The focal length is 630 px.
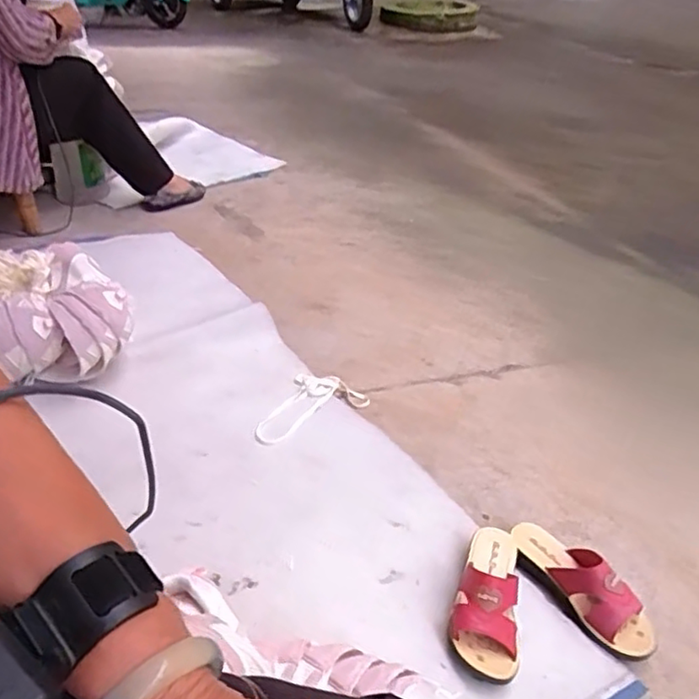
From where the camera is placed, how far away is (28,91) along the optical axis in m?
1.536

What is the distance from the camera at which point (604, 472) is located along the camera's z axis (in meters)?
1.146

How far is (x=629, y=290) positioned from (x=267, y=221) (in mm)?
1023

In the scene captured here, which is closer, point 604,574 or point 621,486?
point 604,574

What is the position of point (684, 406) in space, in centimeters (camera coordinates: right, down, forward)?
(69.0, 12.3, 135.7)

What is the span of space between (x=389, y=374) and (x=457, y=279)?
1.684 feet

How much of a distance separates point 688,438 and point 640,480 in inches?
7.86

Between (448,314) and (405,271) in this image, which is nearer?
(448,314)

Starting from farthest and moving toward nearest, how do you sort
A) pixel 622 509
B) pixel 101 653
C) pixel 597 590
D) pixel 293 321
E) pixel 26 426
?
pixel 293 321 → pixel 622 509 → pixel 597 590 → pixel 26 426 → pixel 101 653

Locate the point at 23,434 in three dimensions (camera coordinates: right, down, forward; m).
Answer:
(-0.151, 0.039, 0.281)

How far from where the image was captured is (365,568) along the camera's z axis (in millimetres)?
896

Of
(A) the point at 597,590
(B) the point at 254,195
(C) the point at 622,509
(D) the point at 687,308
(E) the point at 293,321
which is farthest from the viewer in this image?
(B) the point at 254,195

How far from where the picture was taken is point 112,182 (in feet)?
6.332

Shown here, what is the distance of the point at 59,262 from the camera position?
47.90 inches

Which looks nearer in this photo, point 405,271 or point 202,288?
point 202,288

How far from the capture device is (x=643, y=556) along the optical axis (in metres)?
0.973

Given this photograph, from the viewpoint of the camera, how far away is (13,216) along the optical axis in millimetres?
1674

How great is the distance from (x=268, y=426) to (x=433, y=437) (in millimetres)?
304

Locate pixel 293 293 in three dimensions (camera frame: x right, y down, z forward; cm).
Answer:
(-13.9, -13.3, 156.6)

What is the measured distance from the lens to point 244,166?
2258 millimetres

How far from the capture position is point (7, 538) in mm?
256

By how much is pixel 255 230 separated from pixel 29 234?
611mm

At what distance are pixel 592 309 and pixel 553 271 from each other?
0.739 feet
